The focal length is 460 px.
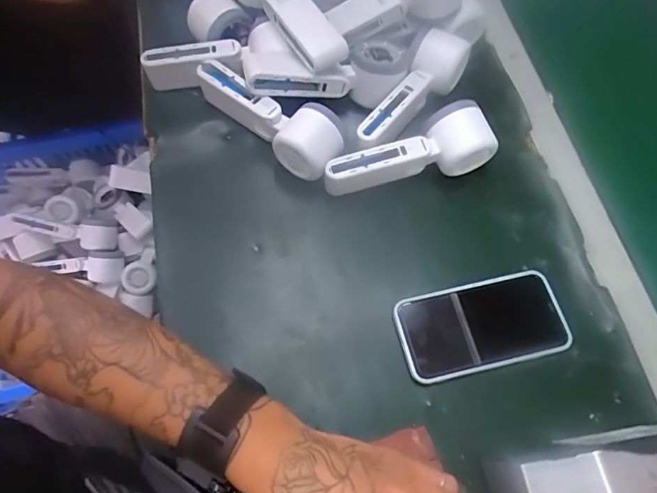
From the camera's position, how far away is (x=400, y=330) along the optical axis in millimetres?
402

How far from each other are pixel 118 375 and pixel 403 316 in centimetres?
23.4

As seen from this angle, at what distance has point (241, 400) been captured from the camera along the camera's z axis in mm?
302

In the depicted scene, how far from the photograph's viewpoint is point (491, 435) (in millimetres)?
383

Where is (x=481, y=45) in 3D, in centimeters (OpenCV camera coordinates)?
(16.9, -22.2, 50.7)

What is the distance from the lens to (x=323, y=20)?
43.2 cm

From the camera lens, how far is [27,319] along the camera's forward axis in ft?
0.967

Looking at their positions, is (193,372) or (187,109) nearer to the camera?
(193,372)

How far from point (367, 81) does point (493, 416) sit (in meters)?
0.327

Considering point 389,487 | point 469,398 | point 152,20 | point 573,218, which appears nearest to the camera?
point 389,487

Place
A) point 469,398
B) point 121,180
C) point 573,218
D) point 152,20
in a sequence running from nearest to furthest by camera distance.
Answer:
point 469,398
point 573,218
point 152,20
point 121,180

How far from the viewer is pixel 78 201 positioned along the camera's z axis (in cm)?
77.6

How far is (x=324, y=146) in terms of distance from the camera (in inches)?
16.56

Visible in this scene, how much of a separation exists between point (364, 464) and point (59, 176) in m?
0.768

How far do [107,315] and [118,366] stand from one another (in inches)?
1.64

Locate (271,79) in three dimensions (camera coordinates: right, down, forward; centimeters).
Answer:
(-5.2, -15.4, 41.9)

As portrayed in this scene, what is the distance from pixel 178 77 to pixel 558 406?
1.533 feet

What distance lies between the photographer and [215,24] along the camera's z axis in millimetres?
441

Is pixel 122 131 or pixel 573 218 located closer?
pixel 573 218

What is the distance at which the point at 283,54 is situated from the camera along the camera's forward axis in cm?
43.1

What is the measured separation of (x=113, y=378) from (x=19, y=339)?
0.069m

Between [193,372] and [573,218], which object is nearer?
[193,372]

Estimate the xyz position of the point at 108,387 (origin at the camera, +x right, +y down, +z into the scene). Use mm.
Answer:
(-145, 92, 295)
